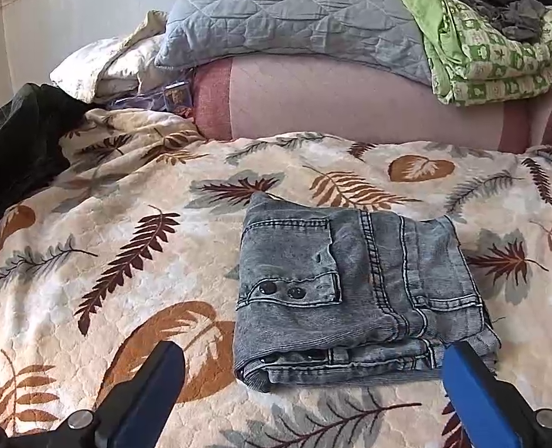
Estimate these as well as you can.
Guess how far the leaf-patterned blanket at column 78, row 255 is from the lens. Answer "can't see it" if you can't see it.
40.2 cm
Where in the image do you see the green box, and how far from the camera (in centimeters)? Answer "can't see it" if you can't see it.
can't see it
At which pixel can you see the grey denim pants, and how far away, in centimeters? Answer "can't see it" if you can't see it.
column 360, row 297, 29.3 cm
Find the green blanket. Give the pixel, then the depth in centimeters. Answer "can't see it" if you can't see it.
column 501, row 44, 54.7 cm
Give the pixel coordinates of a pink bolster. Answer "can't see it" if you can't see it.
column 360, row 97
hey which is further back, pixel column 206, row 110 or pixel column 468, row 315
pixel column 206, row 110
